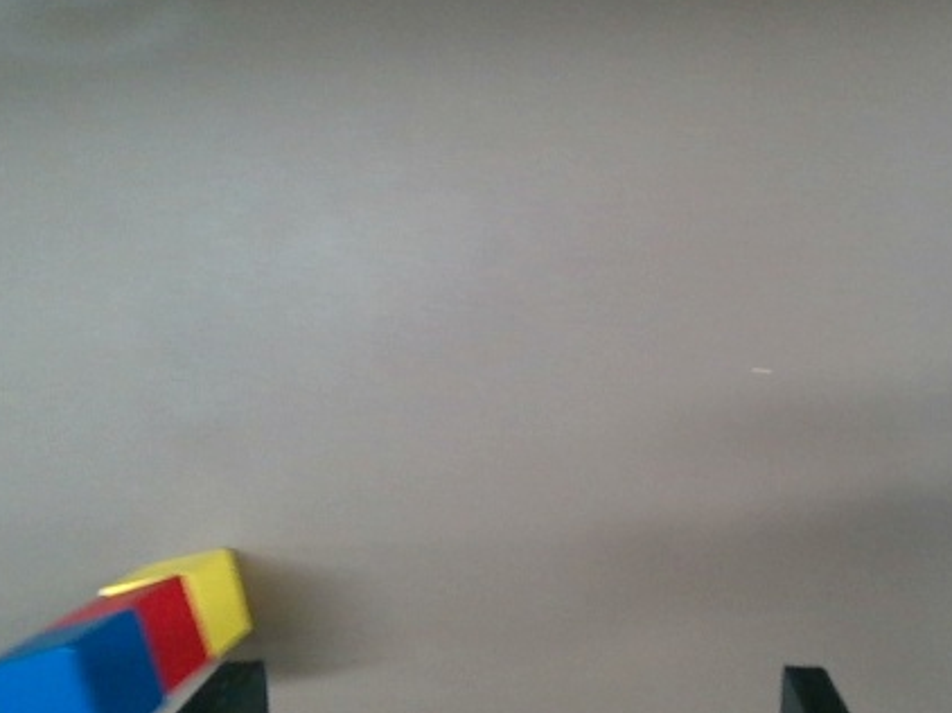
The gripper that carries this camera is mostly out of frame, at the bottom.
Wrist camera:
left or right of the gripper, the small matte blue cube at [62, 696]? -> left
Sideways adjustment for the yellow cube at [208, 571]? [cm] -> 19.9 centimeters to the left
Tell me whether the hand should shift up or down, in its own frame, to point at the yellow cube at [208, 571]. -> down
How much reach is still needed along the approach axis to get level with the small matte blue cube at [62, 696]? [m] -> 0.193 meters
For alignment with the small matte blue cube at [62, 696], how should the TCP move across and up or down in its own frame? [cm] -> 21.1 centimeters to the left and 10.0 centimeters down
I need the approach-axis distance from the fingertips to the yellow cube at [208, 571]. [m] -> 0.311 meters
